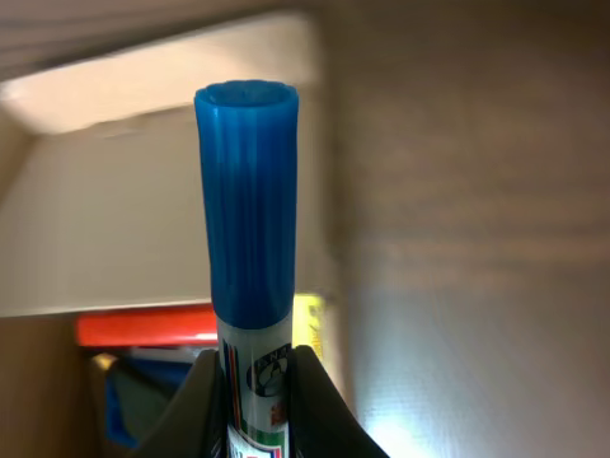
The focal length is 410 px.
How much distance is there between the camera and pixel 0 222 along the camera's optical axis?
0.22m

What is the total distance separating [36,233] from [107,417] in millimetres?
137

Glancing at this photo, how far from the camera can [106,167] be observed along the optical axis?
229mm

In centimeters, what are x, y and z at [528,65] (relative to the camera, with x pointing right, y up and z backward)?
(12.2, 9.0, -24.0)

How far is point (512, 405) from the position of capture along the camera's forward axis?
0.26m

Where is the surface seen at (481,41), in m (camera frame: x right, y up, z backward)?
(0.098, 0.106, -0.241)

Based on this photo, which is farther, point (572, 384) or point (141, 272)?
point (572, 384)

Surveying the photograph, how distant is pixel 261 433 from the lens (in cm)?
7.8

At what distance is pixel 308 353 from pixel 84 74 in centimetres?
22.3

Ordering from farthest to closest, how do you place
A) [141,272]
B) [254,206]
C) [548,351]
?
[548,351]
[141,272]
[254,206]

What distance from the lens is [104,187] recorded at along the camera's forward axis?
21.9cm

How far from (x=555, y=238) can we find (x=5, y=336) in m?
0.32

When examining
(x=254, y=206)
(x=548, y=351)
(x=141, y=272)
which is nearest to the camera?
(x=254, y=206)

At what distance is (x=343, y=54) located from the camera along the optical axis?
0.819 ft

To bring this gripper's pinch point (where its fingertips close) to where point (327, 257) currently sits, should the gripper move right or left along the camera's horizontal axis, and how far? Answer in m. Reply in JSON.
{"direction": "right", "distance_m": 0.023}

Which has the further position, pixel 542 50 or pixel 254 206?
pixel 542 50

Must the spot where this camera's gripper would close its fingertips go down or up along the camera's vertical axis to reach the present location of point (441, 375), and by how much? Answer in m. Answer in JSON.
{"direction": "down", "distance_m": 0.055}

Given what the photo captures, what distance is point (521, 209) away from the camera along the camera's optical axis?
0.25 m

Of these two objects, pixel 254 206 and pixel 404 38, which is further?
pixel 404 38

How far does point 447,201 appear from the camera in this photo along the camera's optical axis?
0.820 ft

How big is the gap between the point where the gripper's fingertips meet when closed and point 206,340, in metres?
0.16

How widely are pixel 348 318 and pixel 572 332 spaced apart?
4.91 inches

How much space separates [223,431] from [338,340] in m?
0.21

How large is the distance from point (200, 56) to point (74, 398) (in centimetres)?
24.0

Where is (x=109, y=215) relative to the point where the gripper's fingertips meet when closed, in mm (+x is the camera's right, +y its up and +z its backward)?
(-92, 41, -111)

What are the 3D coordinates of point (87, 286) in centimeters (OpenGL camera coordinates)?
(-10.1, -2.7, -18.1)

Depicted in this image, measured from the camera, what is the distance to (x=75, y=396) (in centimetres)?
26.8
